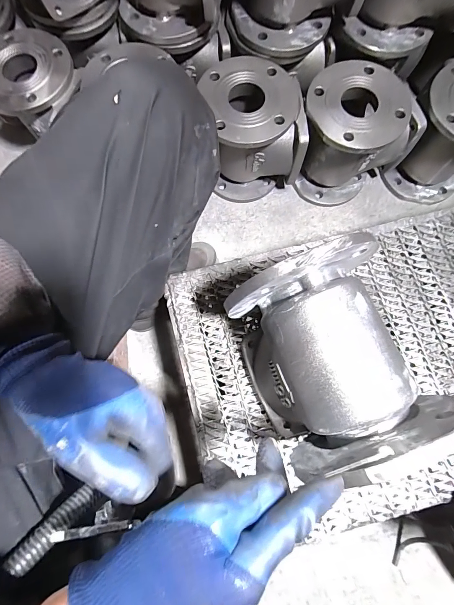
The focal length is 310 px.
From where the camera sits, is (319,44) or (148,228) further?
(319,44)

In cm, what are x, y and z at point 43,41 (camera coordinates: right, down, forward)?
(-33.5, -47.6, 56.7)

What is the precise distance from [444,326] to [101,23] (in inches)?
31.50

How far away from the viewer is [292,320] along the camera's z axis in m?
0.305

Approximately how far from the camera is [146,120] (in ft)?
0.846

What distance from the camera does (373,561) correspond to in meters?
0.564

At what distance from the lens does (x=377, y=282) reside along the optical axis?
471mm

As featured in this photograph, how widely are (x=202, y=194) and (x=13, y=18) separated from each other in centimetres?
61.3

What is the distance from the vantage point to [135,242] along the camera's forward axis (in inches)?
12.15

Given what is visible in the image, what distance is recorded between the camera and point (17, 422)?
279 millimetres

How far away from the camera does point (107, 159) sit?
25.8 cm

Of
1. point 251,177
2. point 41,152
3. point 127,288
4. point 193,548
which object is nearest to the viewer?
point 193,548

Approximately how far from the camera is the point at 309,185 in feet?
2.319

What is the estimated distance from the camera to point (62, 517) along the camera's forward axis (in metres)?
0.264

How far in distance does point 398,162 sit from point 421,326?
0.383 metres

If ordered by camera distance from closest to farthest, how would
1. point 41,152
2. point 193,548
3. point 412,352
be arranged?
point 193,548, point 41,152, point 412,352

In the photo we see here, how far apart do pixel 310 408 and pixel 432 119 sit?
57.0 cm

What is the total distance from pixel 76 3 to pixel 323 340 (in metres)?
0.683

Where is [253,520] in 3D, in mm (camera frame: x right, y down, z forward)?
(18, 147, 209)

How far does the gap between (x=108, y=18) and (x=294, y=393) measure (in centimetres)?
74.1

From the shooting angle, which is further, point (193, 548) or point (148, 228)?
point (148, 228)

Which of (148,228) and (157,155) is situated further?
(148,228)

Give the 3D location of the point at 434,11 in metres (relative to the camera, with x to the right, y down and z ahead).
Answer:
(0.330, -0.464, 0.496)
